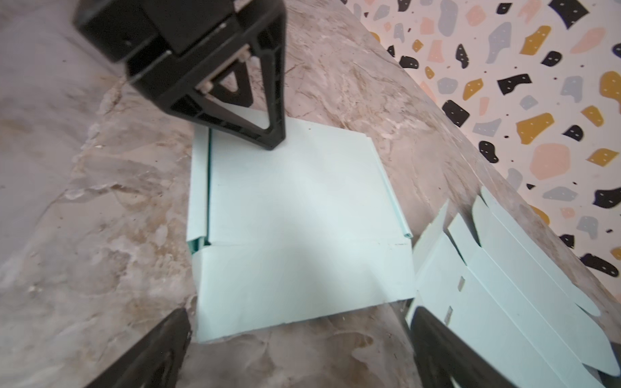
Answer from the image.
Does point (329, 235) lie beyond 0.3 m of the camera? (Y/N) N
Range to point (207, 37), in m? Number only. 0.085
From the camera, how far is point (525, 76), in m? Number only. 0.419
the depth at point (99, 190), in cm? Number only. 13.7
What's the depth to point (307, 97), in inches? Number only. 11.4
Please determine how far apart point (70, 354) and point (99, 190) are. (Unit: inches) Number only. 3.3
